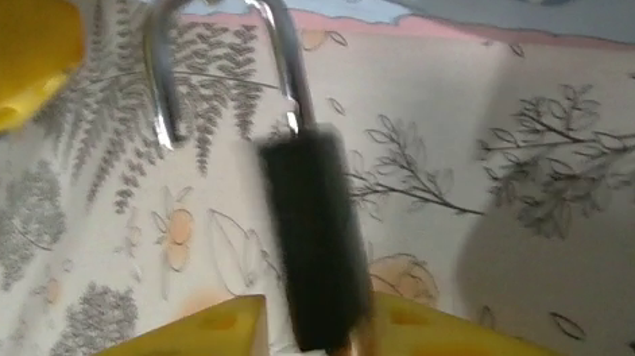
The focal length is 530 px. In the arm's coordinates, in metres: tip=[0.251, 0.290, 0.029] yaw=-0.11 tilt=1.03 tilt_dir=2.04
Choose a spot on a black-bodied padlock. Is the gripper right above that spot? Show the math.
Black-bodied padlock: pixel (310, 205)
Going straight down, the gripper lands at: (313, 321)
Error right in the image: about 0.011 m
Error up in the image: about 0.018 m
Image right, in the arm's axes = (cos(yaw), sin(yaw)) = (cos(-0.11), sin(-0.11)) = (0.994, -0.110)
Image up, in the arm's axes = (-sin(yaw), cos(yaw)) = (0.110, 0.994)
Move = error right * image right + error up * image up = 0.011 * (0.994, -0.110) + 0.018 * (0.110, 0.994) = (0.013, 0.017) m
Target = tip + move = (0.251, 0.290) + (0.013, 0.017) = (0.264, 0.307) m
Length of the move = sqrt(0.013^2 + 0.017^2) = 0.021 m
Lined up (within 0.02 m)? 0.021 >= 0.02, so no
